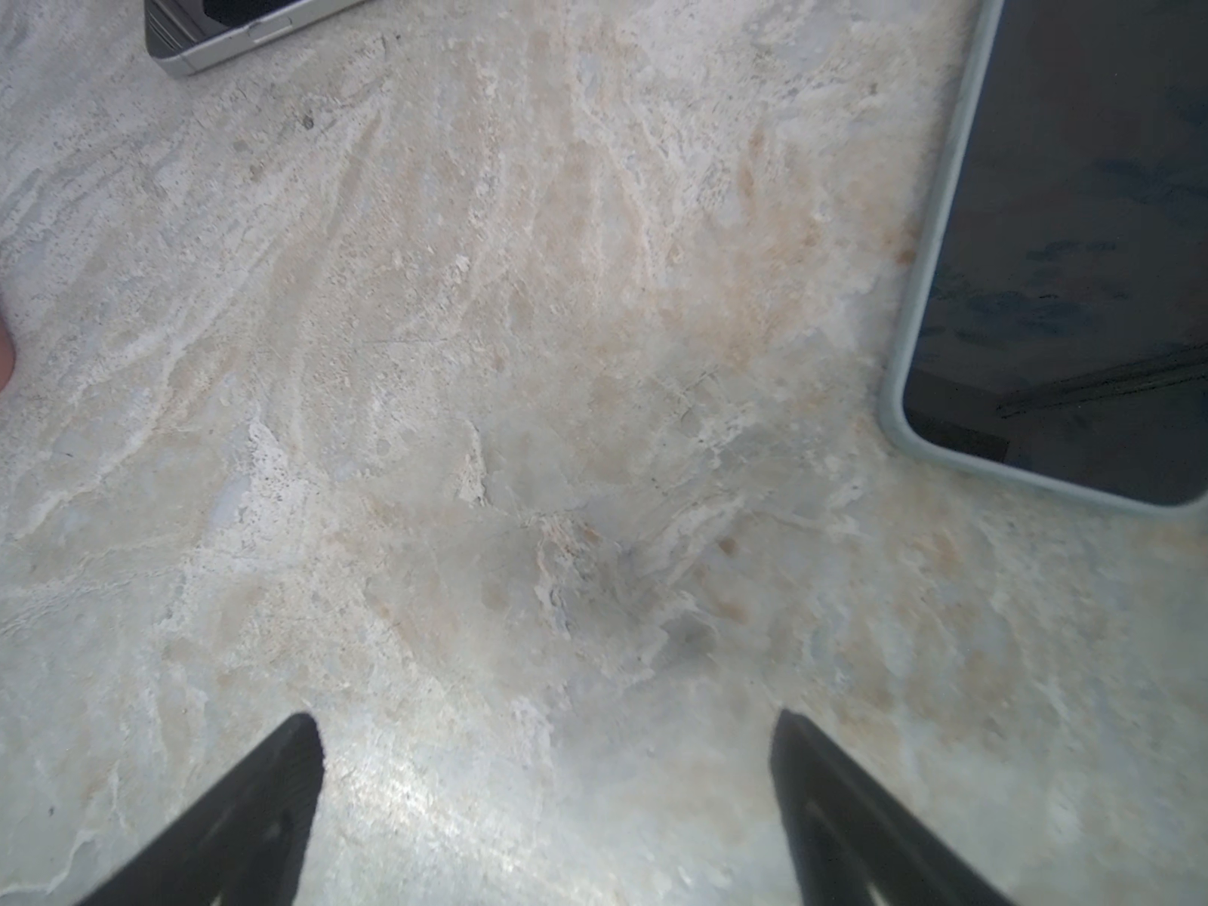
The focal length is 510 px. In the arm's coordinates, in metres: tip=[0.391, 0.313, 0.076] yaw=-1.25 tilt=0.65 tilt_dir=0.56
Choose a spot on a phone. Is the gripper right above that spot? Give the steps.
Phone: pixel (1095, 275)
Where the gripper would land: (577, 668)
Offset right in the picture ≈ 0.135 m
Offset up in the picture ≈ 0.096 m
Picture right, in the arm's axes = (cos(yaw), sin(yaw)) = (cos(-1.25), sin(-1.25)) = (0.315, -0.949)
Picture up, in the arm's axes = (-sin(yaw), cos(yaw)) = (0.949, 0.315)
Move = offset right × picture right + offset up × picture up = 0.135 × (0.315, -0.949) + 0.096 × (0.949, 0.315) = (0.134, -0.098) m
Goal = tip + move = (0.391, 0.313) + (0.134, -0.098) = (0.525, 0.215) m
Length of the move = √(0.134² + (-0.098)²) = 0.166 m
Lined up (within 0.02 m)? 0.166 ≥ 0.02, so no
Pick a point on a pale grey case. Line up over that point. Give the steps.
Pale grey case: pixel (940, 199)
Where the gripper would land: (577, 668)
Offset right in the picture ≈ 0.103 m
Offset up in the picture ≈ 0.120 m
Picture right, in the arm's axes = (cos(yaw), sin(yaw)) = (cos(-1.25), sin(-1.25)) = (0.315, -0.949)
Picture up, in the arm's axes = (-sin(yaw), cos(yaw)) = (0.949, 0.315)
Move = offset right × picture right + offset up × picture up = 0.103 × (0.315, -0.949) + 0.120 × (0.949, 0.315) = (0.146, -0.060) m
Goal = tip + move = (0.391, 0.313) + (0.146, -0.060) = (0.537, 0.253) m
Length of the move = √(0.146² + (-0.060)²) = 0.158 m
Lined up already (within 0.02 m)? 0.158 ≥ 0.02, so no
